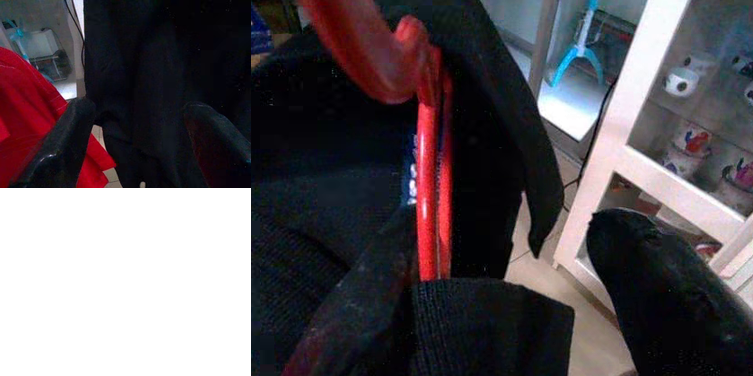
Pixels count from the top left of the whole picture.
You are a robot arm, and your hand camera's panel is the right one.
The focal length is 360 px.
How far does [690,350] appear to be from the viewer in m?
0.06

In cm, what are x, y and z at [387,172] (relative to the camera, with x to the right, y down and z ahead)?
(-3.5, -0.5, 11.0)

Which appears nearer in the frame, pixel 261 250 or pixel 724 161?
pixel 261 250

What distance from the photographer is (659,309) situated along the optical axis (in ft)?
0.23

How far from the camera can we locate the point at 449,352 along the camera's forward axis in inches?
2.54

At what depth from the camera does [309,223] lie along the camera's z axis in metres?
0.10

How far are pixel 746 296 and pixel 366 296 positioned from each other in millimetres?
700

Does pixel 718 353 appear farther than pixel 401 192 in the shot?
No

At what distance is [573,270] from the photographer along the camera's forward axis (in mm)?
913

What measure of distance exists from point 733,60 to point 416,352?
2.413 feet

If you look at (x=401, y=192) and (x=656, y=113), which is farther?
(x=656, y=113)

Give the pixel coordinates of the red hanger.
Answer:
(427,193)

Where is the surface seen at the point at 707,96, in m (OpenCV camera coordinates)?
(0.348, -0.155, 0.621)

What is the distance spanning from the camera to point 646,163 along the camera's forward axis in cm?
65.8

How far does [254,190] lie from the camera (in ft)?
0.34

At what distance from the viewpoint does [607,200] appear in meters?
0.78

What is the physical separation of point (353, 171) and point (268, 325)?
0.154 feet

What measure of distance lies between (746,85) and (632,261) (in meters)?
0.72

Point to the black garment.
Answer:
(411, 170)
